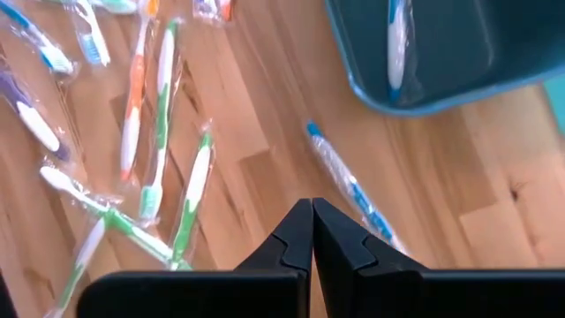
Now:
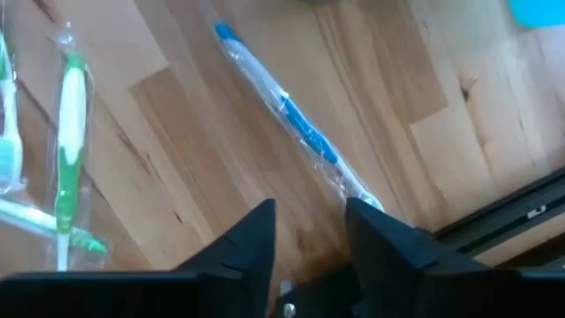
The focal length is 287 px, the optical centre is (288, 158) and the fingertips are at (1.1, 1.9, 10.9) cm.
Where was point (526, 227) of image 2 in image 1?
out of view
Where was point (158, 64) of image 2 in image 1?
[261, 146]
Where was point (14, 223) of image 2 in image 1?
[145, 249]
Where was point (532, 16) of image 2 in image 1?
out of view
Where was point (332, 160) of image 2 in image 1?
[388, 236]
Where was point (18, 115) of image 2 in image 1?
[164, 172]
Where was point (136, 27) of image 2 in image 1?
[250, 121]
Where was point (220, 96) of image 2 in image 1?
[302, 174]
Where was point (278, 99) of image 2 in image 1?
[348, 184]
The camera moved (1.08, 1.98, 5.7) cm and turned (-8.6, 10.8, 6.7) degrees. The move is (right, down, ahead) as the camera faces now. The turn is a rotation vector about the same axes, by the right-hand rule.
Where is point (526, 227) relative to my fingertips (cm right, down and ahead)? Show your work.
In image 1: out of view, so can't triangulate
Estimated depth ≈ 20.9 cm
Right of the camera ≈ 17.6 cm
Down from the camera ≈ 5.1 cm
Offset = (right, down, depth) - fingertips = (17.6, 5.1, 20.9) - (1.1, 1.9, 10.9) = (16.5, 3.2, 10.0) cm
Would closing now pinch that exact spot? no
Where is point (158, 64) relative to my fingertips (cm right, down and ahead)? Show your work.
In image 1: (261, 146)
Lens distortion: small
Without the rotation = (261, 146) rotated by (8.6, -10.8, -6.7) degrees = (200, 108)
Shift in y = 108 - 64 = 44 px
Pixels from centre = 108 - 158 = -50 px
Depth = (focal length · move down - pixels from centre · move ahead) / shift = (287 · 1.98 - (-50) · 5.7) / 44 = (568.26 - (-285)) / 44 = 853.26 / 44 = 19.4 cm
Right of the camera = (x - centre x) · depth / focal length = (158 - 288) · 19.4 / 287 = -8.8 cm
Down from the camera = (y - centre y) · depth / focal length = (64 - 158) · 19.4 / 287 = -6.4 cm
Offset = (right, down, depth) - fingertips = (-8.8, -6.4, 19.4) - (1.1, 1.9, 10.9) = (-9.9, -8.3, 8.5) cm
Would closing now pinch that exact spot? no
